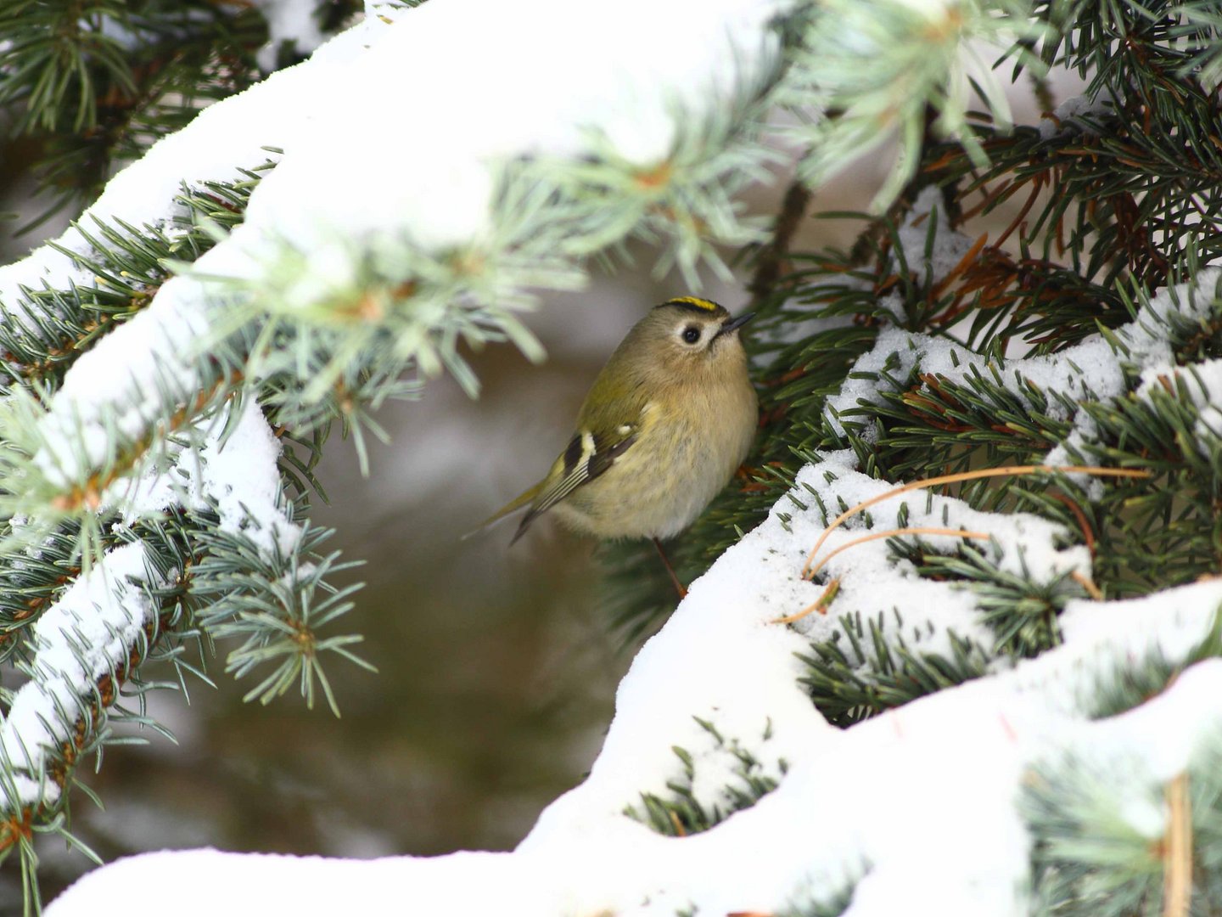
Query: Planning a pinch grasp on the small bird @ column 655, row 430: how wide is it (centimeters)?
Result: 3.8
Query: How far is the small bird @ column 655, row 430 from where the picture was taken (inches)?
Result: 11.3
